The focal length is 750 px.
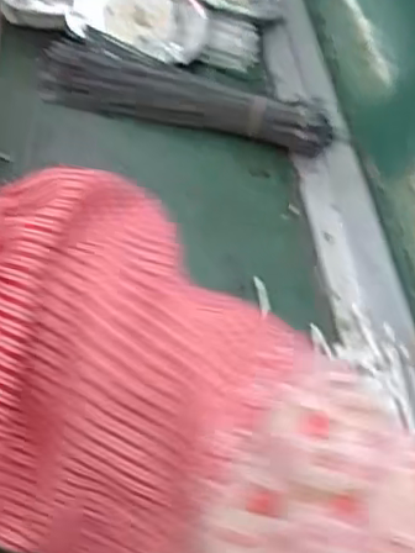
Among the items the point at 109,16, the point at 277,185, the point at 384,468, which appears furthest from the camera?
the point at 109,16

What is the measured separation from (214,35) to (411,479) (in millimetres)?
493

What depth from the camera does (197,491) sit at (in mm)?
200

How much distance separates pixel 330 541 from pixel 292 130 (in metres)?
0.385

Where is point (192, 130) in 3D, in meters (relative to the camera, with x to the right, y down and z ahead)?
(-0.012, -0.106, 0.556)

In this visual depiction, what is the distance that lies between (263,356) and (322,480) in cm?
3.9

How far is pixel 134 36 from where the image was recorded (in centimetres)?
59.5

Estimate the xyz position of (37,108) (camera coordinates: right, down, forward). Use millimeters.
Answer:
(-131, -129, 582)

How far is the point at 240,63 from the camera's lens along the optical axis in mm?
629

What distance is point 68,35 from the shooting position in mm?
594

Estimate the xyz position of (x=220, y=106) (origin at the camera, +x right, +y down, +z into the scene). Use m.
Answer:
(0.008, -0.119, 0.544)

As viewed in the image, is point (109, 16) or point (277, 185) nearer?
point (277, 185)

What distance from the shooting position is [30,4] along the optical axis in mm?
601

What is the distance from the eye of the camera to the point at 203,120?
0.551m

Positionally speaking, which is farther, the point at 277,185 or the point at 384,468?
the point at 277,185

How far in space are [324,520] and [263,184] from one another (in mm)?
358

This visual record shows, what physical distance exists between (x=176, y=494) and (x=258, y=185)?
1.150ft

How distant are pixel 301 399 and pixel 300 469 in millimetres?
20

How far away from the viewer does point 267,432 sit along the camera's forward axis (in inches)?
7.90

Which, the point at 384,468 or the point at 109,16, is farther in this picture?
the point at 109,16

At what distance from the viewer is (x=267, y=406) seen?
20.6cm

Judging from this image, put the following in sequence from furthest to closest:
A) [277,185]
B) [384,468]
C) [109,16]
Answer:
[109,16] > [277,185] > [384,468]

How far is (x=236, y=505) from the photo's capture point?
0.652 ft
